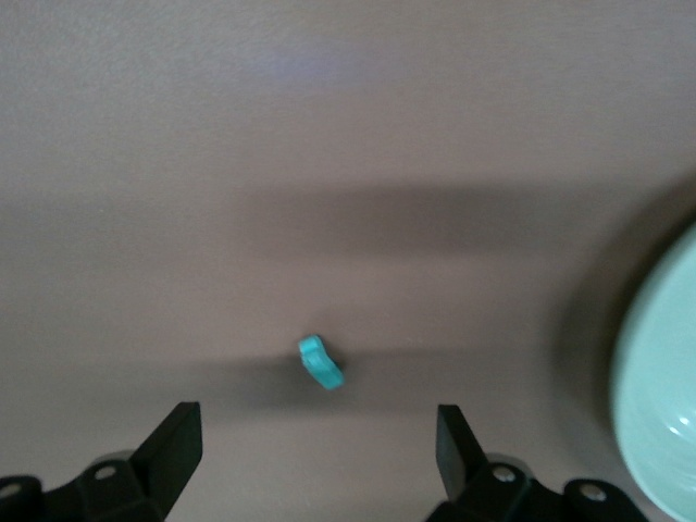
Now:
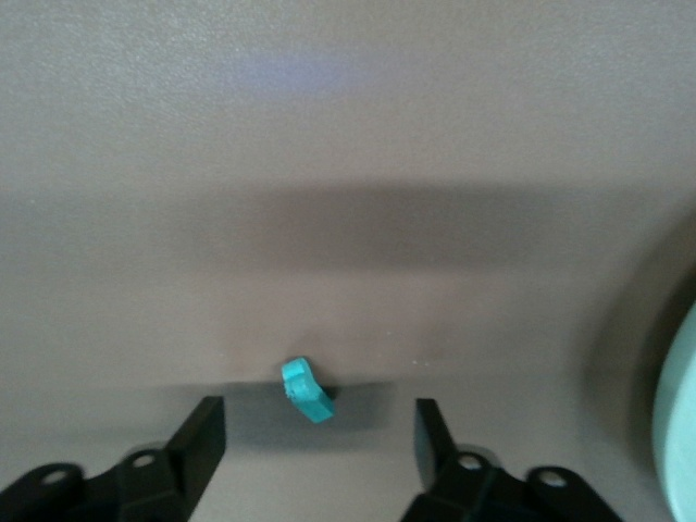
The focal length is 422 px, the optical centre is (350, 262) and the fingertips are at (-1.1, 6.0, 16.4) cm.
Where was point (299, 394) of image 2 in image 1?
[314, 364]
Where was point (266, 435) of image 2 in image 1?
[286, 399]
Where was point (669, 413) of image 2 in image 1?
[621, 378]
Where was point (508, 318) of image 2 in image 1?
[489, 300]
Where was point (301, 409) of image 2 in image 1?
[315, 377]
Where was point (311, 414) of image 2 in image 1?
[324, 382]
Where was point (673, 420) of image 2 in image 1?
[625, 383]
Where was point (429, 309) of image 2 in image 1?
[422, 294]
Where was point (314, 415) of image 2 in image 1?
[327, 383]
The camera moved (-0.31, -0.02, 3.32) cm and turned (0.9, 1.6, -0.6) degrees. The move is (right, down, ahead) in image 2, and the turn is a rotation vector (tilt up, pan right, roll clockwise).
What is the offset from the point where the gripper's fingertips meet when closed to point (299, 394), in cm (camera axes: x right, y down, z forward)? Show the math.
Match in image 1: (314, 364)
Lens distortion: small
With the camera's turn undone = (314, 364) rotated by (-0.9, -1.6, 0.6) degrees = (301, 371)
Shift in y = 371 − 394 = -23 px
Pixels from centre = 371 − 262 = 109 px
Depth = (focal length × move down − pixels from centre × move ahead) / shift = (422 × (-0.02) − 109 × 3.32) / (-23) = (-8.44 − 361.88) / (-23) = -370.32 / (-23) = 16.1 cm
Right of the camera = (x − centre x) × depth / focal length = (299 − 350) × 16.1 / 422 = -1.9 cm
Down from the camera = (y − centre y) × depth / focal length = (394 − 262) × 16.1 / 422 = 5.0 cm
Offset = (right, down, depth) − fingertips = (-1.9, 5.0, 16.1) − (-1.1, 6.0, 16.4) = (-0.8, -1.0, -0.3) cm
Between the fingers? yes
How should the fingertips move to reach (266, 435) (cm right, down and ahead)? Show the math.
Match in image 1: (286, 399)
Lens distortion: small
With the camera's turn undone = (286, 399) rotated by (-0.9, -1.6, 0.6) degrees = (272, 406)
Shift in y = 406 − 435 = -29 px
Pixels from centre = 406 − 262 = 144 px
Depth = (focal length × move down − pixels from centre × move ahead) / shift = (422 × (-0.02) − 144 × 3.32) / (-29) = (-8.44 − 478.08) / (-29) = -486.52 / (-29) = 16.8 cm
Right of the camera = (x − centre x) × depth / focal length = (266 − 350) × 16.8 / 422 = -3.3 cm
Down from the camera = (y − centre y) × depth / focal length = (435 − 262) × 16.8 / 422 = 6.9 cm
Offset = (right, down, depth) − fingertips = (-3.3, 6.9, 16.8) − (-1.1, 6.0, 16.4) = (-2.2, 0.9, 0.4) cm
Between the fingers? maybe
